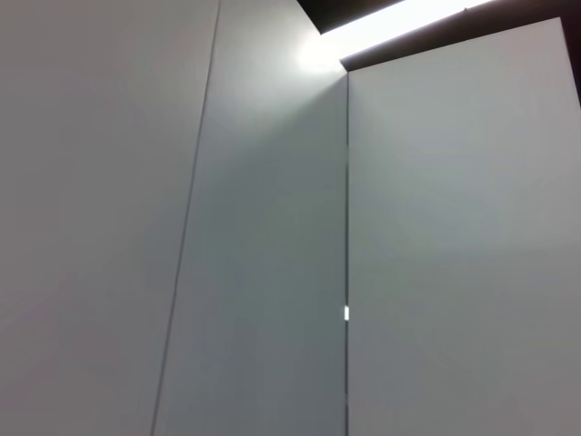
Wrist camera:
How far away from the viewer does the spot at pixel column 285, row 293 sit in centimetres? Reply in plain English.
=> Roughly 77.1 centimeters.
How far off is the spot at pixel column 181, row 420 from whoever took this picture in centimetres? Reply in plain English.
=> 54.8 centimeters, roughly.
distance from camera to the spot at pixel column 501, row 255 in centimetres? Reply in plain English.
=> Maybe 85.6 centimeters.
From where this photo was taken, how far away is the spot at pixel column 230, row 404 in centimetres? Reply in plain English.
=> The depth is 61.9 centimeters.
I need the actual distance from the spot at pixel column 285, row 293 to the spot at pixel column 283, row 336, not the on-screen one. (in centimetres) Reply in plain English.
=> Approximately 6.0 centimeters.
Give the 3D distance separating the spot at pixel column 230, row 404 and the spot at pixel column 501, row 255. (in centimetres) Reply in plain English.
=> Around 47.9 centimeters.
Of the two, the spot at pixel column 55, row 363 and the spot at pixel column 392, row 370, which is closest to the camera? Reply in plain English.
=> Pretty sure it's the spot at pixel column 55, row 363.
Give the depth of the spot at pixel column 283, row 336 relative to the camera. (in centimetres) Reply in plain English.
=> Around 74.6 centimeters.
